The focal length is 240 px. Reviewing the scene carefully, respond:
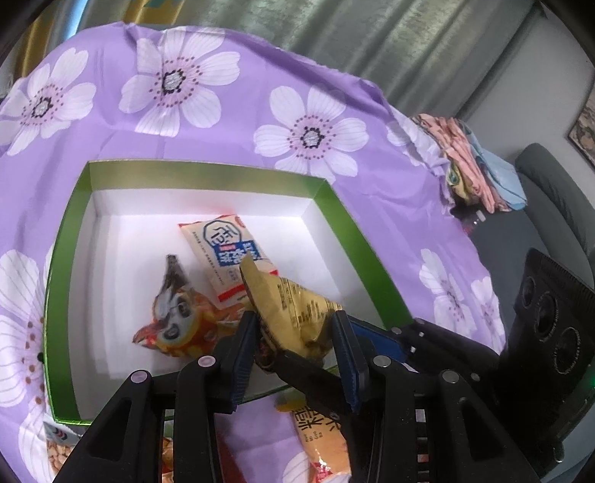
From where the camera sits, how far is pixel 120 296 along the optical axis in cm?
15.1

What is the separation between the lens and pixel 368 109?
0.447m

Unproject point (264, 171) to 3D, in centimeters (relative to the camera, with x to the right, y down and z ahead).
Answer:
(-3.4, -7.4, 23.7)

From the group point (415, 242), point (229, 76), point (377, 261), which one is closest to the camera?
point (377, 261)

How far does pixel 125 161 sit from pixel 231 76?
0.959 feet

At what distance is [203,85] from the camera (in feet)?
1.072

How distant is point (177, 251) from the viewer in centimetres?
20.7

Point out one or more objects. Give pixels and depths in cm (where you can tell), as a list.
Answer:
- purple flowered cloth (261,110): 39.0 cm
- open green box (207,171): 20.8 cm
- crumpled yellow-brown snack packet (295,308): 11.5 cm
- grey chair (559,197)
- orange rice-cracker packet (322,445): 12.0 cm
- orange cartoon packet (177,319): 12.2 cm

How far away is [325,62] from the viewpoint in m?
0.723

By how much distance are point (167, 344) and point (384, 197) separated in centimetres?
49.3

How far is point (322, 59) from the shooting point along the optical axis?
712 mm

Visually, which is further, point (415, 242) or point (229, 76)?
point (415, 242)

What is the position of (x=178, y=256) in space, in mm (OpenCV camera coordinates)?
(-113, 13, 204)

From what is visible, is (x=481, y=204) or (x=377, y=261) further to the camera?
(x=481, y=204)

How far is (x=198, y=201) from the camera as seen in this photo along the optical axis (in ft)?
0.759

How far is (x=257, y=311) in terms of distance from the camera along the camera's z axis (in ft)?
0.362

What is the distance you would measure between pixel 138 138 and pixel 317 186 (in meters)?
0.301
